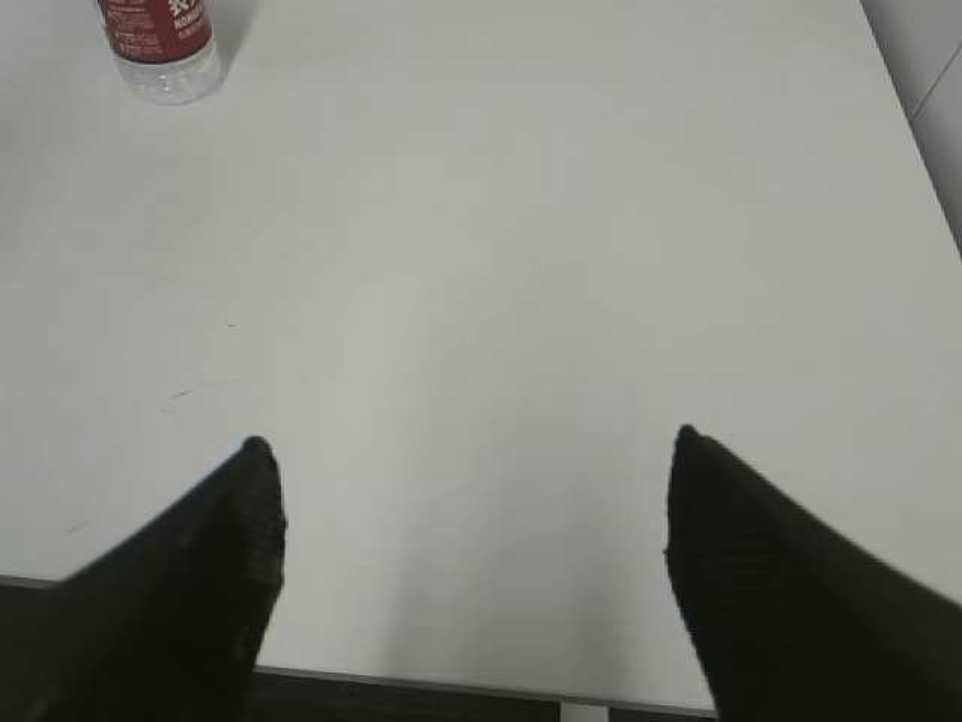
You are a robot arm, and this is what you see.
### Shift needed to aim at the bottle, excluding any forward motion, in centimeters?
18.4 centimetres to the left and 5.0 centimetres up in the gripper frame.

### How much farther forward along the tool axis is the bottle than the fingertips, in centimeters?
39.0 centimetres from the fingertips.

